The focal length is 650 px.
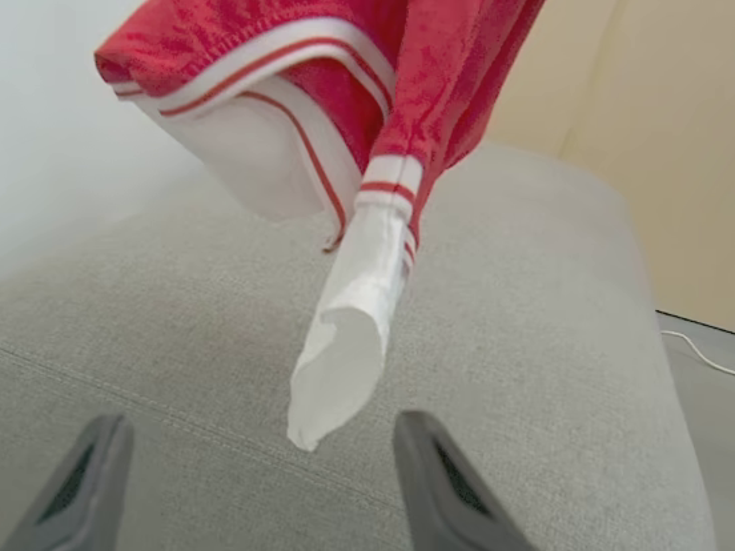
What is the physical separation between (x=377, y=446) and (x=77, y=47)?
2.194ft

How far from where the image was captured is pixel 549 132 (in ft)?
5.225

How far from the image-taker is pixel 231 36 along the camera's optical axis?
269 millimetres

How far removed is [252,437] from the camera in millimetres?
380

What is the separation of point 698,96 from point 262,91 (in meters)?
1.444

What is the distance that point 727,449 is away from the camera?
1205mm

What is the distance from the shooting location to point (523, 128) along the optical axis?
5.240 ft

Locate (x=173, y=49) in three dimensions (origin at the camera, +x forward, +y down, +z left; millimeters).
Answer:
(263, -89, 77)

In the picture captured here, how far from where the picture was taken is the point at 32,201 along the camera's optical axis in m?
0.782

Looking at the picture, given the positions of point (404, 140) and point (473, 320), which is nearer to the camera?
point (404, 140)

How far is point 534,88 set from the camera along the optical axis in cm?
156.6

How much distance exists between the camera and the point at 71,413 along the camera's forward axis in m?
0.385

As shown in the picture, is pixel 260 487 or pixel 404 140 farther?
pixel 260 487

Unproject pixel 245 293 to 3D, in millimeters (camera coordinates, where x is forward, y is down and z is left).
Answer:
(481, 13, 90)

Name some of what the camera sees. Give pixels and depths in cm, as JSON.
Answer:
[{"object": "rounded grey fabric seat", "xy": [526, 403], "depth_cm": 44.1}]

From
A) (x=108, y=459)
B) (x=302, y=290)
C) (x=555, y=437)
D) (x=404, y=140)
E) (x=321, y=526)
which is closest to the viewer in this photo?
(x=108, y=459)

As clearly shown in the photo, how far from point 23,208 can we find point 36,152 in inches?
2.77

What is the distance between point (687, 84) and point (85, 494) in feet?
5.345
